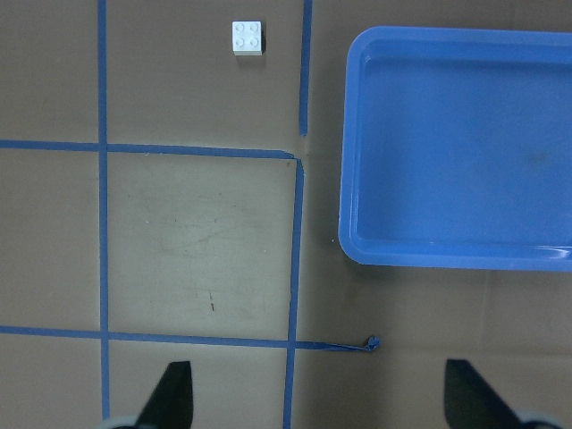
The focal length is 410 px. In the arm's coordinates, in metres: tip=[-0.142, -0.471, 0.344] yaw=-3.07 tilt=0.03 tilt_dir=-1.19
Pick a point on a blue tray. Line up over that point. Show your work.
Blue tray: pixel (458, 161)
Going straight down, the gripper lands at: (303, 238)
Offset right in the picture ≈ 0.188 m
Offset up in the picture ≈ 0.091 m
Picture right, in the arm's axes = (cos(yaw), sin(yaw)) = (cos(-3.07), sin(-3.07)) = (-0.997, -0.072)
Picture up, in the arm's axes = (-sin(yaw), cos(yaw)) = (0.072, -0.997)
Move = offset right · picture right + offset up · picture up = 0.188 · (-0.997, -0.072) + 0.091 · (0.072, -0.997) = (-0.181, -0.104) m
New position = tip + move = (-0.142, -0.471) + (-0.181, -0.104) = (-0.323, -0.575) m
Distance to move = √((-0.181)² + (-0.104)²) = 0.209 m
Lined up before moving (within 0.02 m)? 0.209 ≥ 0.02, so no
